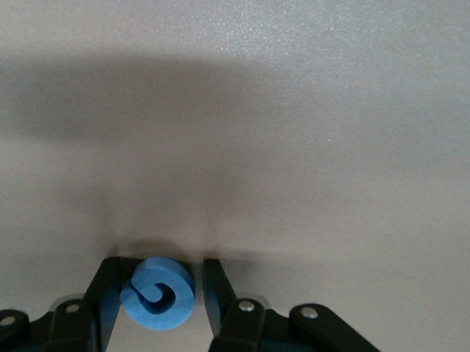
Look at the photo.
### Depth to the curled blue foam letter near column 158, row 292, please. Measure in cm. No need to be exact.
Depth: 15cm.

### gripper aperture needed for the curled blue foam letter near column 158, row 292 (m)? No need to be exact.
Approximately 0.03m.

